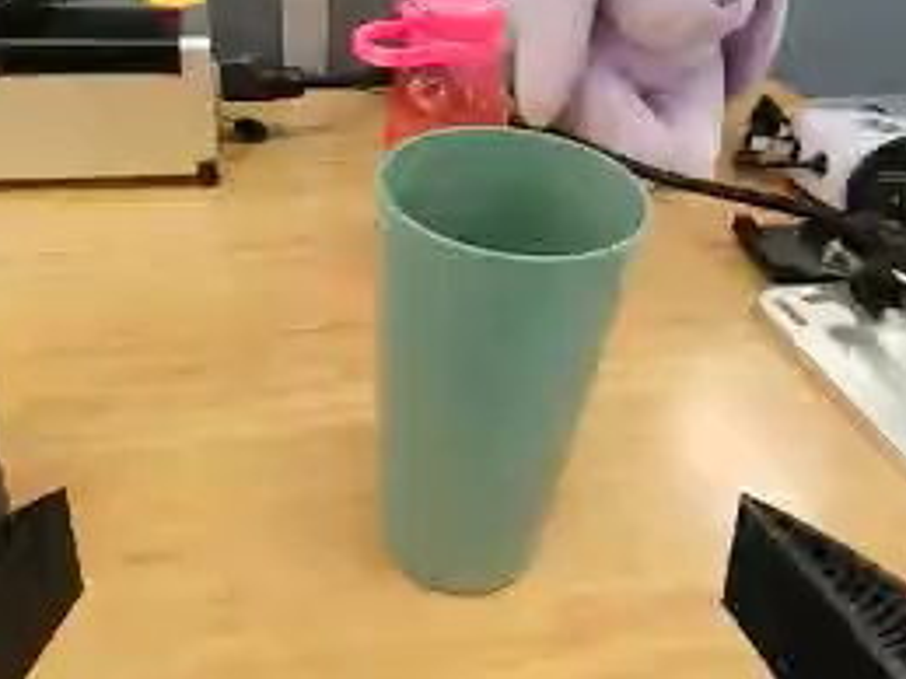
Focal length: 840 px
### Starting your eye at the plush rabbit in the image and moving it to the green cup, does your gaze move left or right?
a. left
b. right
a.

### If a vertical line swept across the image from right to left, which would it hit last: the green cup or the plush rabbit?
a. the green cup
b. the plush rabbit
a.

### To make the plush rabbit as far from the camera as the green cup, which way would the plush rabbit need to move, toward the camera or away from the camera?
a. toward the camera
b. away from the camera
a.

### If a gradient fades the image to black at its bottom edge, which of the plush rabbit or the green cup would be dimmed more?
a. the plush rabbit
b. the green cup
b.

